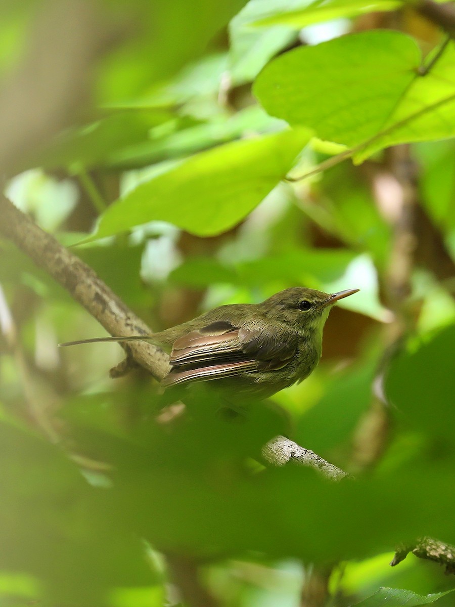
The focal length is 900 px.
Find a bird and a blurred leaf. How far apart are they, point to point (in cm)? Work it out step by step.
Bird: pixel (245, 342), depth ≈ 40.2 cm
Blurred leaf: pixel (209, 187), depth ≈ 29.4 cm
Offset across the image ≈ 5.7 cm
Depth offset = 40.2 − 29.4 = 10.8 cm
Total distance = √(offset across the image² + depth offset²) = √(5.7² + 10.8²) = 12.2 cm
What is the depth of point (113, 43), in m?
0.187
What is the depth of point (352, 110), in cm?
26.8
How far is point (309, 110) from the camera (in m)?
0.270
